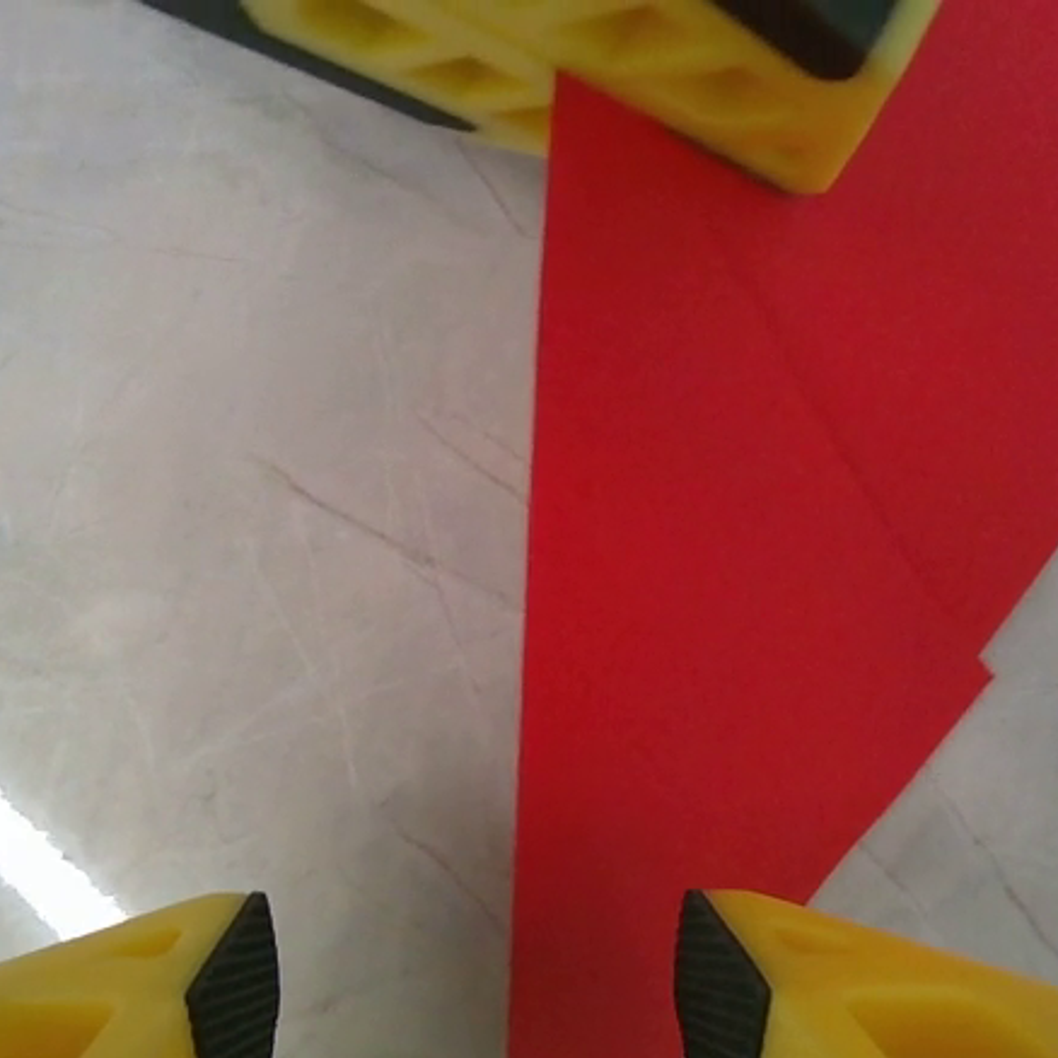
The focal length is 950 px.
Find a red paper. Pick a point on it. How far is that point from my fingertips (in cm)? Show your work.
Where the fingertips would meet: pixel (474, 941), depth ≈ 9.3 cm
Red paper: pixel (747, 670), depth ≈ 12.2 cm
Forward = object depth - fingertip depth = 12.2 - 9.3 = 2.9 cm
Right of the fingertips ≈ 3.6 cm
Down from the fingertips ≈ -2.4 cm
Straight-line distance = sqrt(forward^2 + right^2 + down^2) = sqrt(2.9^2 + 3.6^2 + (-2.4)^2) = 5.2 cm
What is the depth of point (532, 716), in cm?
12.3
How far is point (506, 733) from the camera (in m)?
0.124
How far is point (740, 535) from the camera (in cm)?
12.4
